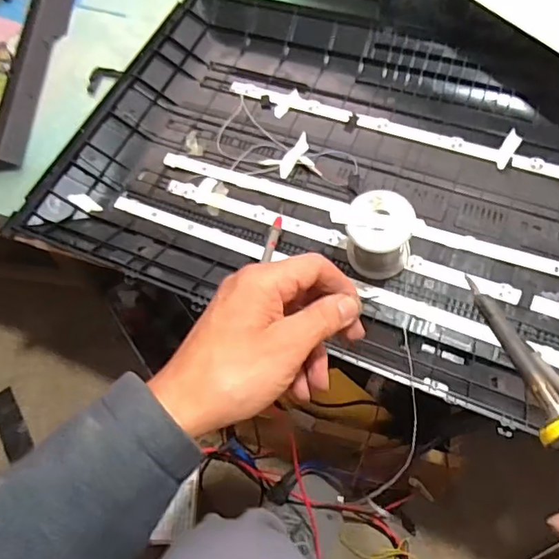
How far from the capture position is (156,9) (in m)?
0.725

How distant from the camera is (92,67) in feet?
2.175

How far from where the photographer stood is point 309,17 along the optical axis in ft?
2.099

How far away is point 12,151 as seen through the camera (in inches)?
23.53

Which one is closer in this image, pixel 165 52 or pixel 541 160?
pixel 541 160

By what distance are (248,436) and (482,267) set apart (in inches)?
14.80

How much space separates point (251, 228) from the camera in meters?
0.544

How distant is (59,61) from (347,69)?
14.87 inches

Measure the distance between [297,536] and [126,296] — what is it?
41.8 centimetres

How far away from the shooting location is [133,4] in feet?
2.385

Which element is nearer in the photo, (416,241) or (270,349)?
(270,349)

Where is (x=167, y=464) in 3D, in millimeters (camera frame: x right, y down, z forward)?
(-56, 93, 266)

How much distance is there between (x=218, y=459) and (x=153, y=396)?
1.656 feet

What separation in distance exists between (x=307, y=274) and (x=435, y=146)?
337 mm

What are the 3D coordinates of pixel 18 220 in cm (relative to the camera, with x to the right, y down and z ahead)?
(-26.9, -6.1, 52.6)

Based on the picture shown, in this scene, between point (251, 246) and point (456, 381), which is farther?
point (251, 246)

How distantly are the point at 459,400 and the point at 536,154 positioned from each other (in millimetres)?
294

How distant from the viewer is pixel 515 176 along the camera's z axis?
0.547 m

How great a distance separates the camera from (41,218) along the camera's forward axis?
537mm

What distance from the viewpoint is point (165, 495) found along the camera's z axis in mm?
277

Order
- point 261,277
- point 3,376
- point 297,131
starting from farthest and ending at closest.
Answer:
point 3,376, point 297,131, point 261,277

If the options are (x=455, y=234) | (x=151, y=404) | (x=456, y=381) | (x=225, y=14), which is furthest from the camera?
(x=225, y=14)

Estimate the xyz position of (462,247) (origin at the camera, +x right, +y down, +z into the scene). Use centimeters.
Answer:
(18.2, -3.2, 51.3)
